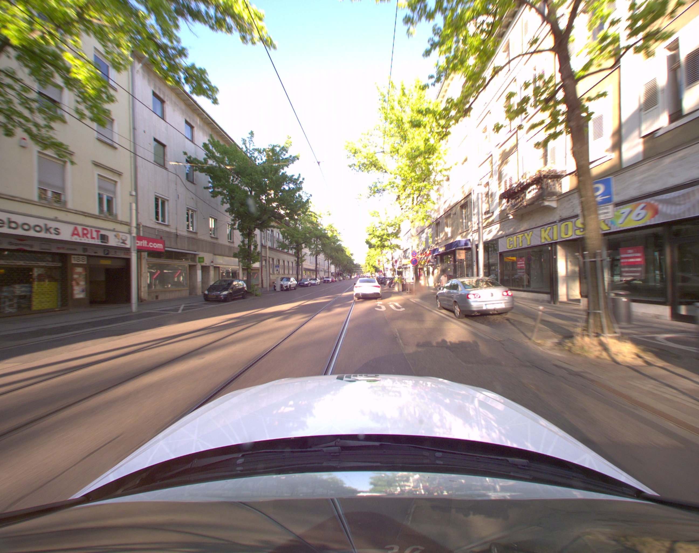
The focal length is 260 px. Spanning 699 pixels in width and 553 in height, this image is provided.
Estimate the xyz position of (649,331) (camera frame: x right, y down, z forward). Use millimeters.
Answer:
(6772, 1275, 6005)

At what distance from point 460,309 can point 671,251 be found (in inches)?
222

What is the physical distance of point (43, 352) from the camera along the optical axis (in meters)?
6.31

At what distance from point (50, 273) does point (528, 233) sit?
75.9 feet

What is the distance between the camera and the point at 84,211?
13.7 meters

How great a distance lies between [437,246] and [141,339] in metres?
27.6

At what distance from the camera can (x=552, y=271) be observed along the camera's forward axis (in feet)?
37.3

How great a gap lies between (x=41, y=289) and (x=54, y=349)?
898cm

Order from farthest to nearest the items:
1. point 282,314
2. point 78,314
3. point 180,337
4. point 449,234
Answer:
point 449,234
point 78,314
point 282,314
point 180,337

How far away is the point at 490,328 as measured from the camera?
7.46 metres

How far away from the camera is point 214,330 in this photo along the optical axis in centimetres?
829

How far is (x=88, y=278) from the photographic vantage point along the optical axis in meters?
13.7

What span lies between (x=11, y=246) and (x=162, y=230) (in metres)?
8.43

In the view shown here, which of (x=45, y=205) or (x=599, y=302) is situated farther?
(x=45, y=205)

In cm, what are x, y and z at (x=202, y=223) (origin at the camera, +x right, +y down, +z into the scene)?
(-1375, -457, 2375)

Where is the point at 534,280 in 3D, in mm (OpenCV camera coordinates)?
(11031, 316, 16008)

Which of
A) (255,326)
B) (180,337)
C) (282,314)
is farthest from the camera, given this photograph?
(282,314)

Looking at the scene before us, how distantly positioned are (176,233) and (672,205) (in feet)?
85.2

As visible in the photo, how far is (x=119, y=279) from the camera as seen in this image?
16.3m

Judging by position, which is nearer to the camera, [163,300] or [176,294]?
[163,300]

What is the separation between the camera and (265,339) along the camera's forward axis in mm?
6711

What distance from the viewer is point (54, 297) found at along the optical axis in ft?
41.7

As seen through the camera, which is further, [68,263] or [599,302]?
[68,263]
